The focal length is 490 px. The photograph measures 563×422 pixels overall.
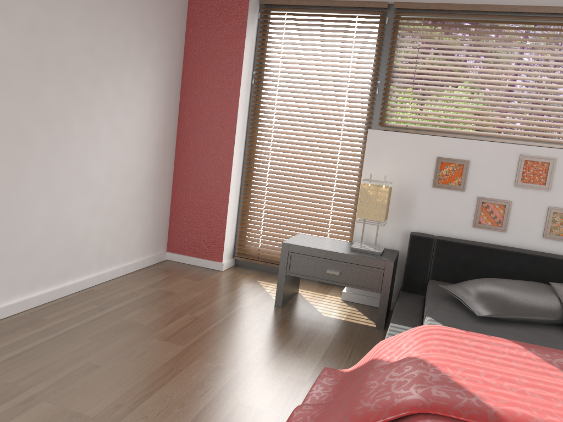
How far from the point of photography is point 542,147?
9.77ft

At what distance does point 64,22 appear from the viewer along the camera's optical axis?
2.57 metres

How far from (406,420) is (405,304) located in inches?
59.9

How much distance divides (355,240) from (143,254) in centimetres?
157

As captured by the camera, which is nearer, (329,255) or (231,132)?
(329,255)

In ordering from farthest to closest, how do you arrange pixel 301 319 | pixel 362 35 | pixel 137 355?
pixel 362 35 > pixel 301 319 > pixel 137 355

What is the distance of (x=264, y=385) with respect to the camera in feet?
6.90

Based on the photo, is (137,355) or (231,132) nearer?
(137,355)

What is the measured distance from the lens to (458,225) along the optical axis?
10.4 ft

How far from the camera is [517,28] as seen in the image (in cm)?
320

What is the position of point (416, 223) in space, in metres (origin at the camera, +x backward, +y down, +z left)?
(-3.25, 0.09, -0.90)

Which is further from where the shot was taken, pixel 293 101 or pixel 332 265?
pixel 293 101

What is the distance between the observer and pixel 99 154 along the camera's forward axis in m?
3.00

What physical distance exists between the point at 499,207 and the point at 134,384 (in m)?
2.37

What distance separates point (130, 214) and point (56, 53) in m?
1.21

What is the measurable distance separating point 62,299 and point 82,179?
71 cm

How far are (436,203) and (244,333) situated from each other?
59.6 inches

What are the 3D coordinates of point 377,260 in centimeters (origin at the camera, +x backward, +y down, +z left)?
(-290, 29, -57)

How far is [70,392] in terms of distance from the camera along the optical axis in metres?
1.88

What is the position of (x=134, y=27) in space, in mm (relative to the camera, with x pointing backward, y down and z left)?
(-3142, -1185, 944)

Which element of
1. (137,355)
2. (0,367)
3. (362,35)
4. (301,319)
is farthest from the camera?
(362,35)

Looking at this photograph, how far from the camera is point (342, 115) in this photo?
3.60 m

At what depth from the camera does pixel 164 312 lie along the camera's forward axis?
281 centimetres
